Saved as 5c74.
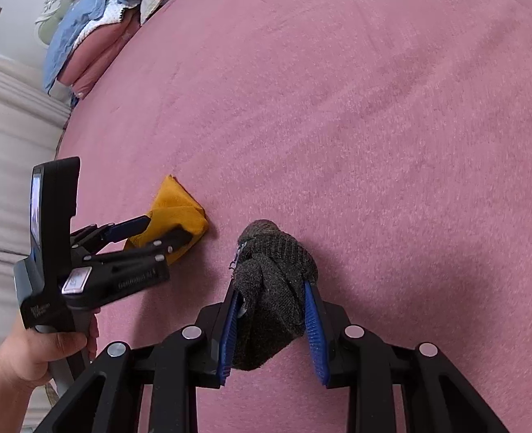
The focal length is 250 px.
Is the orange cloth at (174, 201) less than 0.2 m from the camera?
no
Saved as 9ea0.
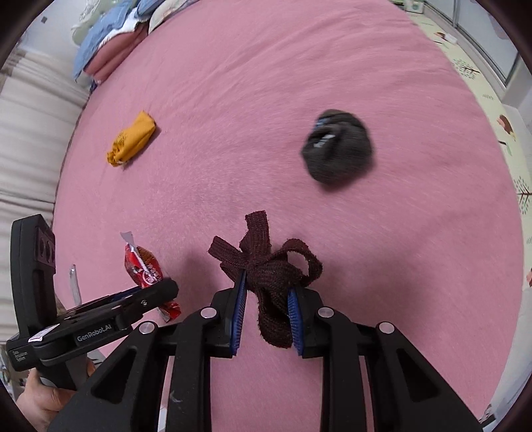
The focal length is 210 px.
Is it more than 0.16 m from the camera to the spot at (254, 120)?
yes
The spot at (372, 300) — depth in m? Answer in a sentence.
Measured from the camera, the spot at (372, 300) is 0.157 m away.
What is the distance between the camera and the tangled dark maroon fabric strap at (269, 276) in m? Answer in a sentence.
The estimated depth of the tangled dark maroon fabric strap at (269, 276) from the camera is 0.110 m.
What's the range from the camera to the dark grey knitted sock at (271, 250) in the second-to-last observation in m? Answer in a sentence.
The z-distance from the camera to the dark grey knitted sock at (271, 250) in the second-to-last observation is 0.123 m.
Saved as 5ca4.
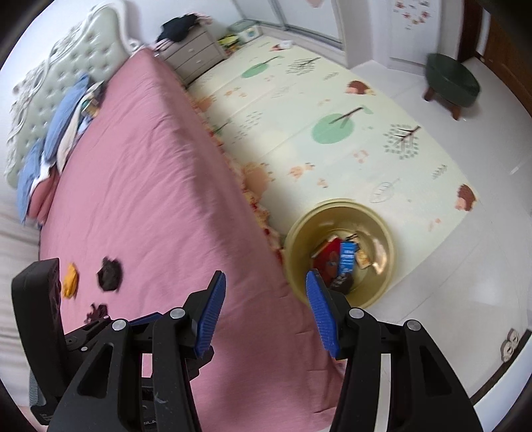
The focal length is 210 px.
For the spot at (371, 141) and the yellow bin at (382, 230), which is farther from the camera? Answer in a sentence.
Comparing how far the spot at (371, 141) and the yellow bin at (382, 230) are from the camera, the farther is the spot at (371, 141).
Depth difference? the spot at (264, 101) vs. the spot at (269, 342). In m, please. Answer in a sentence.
Seen from the camera, the spot at (264, 101) lies further off than the spot at (269, 342) by about 0.738 m.
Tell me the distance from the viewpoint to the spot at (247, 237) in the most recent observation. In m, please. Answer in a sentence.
Relative to the camera, the spot at (247, 237) in the most recent observation sits at a depth of 0.394 m.
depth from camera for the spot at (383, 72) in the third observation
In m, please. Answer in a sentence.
Measured from the camera, the spot at (383, 72) in the third observation is 0.782 m away.
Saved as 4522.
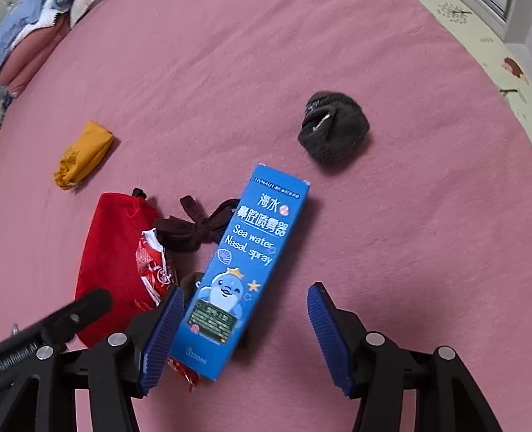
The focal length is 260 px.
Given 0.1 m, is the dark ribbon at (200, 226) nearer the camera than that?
no
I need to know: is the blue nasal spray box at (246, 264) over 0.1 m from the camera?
yes
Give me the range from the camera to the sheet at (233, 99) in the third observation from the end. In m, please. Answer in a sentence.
Along the camera's viewing axis, the sheet at (233, 99) in the third observation from the end is 0.256 m out.
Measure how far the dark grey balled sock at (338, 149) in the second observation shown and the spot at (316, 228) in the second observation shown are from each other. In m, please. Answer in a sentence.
The estimated distance from the spot at (316, 228) in the second observation shown to the dark grey balled sock at (338, 149) in the second observation shown is 0.076 m.
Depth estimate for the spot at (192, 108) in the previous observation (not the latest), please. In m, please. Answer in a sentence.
The z-distance from the camera to the spot at (192, 108) in the previous observation (not the latest) is 0.781 m.
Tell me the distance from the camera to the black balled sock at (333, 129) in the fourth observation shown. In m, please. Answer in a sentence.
The photo places the black balled sock at (333, 129) in the fourth observation shown at a depth of 0.205 m.
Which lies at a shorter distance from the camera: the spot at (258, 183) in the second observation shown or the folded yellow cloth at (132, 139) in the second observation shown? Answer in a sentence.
Weighing the spot at (258, 183) in the second observation shown against the folded yellow cloth at (132, 139) in the second observation shown for camera distance, the nearer is the spot at (258, 183) in the second observation shown.
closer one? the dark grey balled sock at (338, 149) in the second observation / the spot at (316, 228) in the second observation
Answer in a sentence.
Comparing the dark grey balled sock at (338, 149) in the second observation and the spot at (316, 228) in the second observation, the smaller distance from the camera belongs to the dark grey balled sock at (338, 149) in the second observation.
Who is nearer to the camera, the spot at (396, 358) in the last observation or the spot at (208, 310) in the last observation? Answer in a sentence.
Of the spot at (396, 358) in the last observation and the spot at (208, 310) in the last observation, the shallower in depth is the spot at (396, 358) in the last observation.
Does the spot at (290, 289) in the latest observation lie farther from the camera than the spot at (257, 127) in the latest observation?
no
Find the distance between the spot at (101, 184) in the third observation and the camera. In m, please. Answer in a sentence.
Seen from the camera, the spot at (101, 184) in the third observation lies at a depth of 0.490 m.
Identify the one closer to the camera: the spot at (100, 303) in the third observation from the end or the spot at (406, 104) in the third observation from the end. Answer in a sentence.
Of the spot at (100, 303) in the third observation from the end and the spot at (406, 104) in the third observation from the end, the one in front from the camera's view is the spot at (100, 303) in the third observation from the end.
